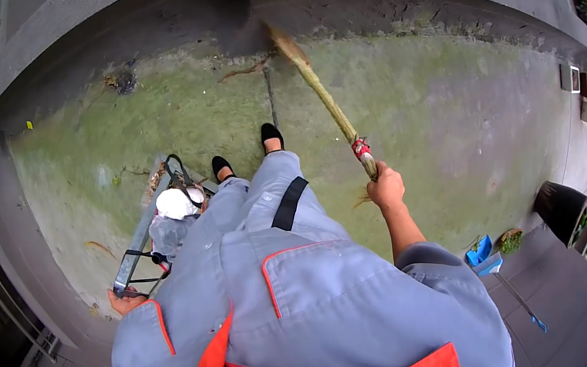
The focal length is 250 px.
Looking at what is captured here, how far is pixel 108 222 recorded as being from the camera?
1235 millimetres

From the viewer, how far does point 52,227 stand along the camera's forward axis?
1.26 metres

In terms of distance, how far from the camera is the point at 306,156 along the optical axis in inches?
46.98

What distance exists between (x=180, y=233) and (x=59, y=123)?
1.33 metres

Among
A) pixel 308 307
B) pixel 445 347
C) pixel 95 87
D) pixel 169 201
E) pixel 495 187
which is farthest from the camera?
pixel 495 187

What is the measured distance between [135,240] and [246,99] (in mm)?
774

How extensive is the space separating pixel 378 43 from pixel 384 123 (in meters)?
0.40

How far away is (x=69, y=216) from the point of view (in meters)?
1.22

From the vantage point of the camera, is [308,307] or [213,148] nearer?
[308,307]

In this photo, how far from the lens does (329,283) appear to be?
0.621 feet

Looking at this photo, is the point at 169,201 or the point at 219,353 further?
the point at 169,201

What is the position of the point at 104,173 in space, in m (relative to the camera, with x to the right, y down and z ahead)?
(-1.097, -0.042, 1.135)

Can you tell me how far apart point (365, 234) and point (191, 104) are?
1.12 meters

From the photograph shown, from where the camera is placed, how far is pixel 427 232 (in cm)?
149.3

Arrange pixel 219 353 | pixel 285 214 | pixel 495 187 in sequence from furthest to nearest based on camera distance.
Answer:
pixel 495 187 → pixel 285 214 → pixel 219 353

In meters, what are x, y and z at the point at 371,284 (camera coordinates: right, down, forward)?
(0.062, 0.080, 0.178)

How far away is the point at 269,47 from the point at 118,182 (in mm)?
1103

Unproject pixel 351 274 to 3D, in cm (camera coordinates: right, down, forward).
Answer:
(4.8, 7.5, 18.9)

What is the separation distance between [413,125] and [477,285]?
1.17m

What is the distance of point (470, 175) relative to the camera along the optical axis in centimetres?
131.7

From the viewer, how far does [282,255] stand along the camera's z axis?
8.48 inches

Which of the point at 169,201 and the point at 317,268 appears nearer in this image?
the point at 317,268

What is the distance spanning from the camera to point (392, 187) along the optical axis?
0.47 metres
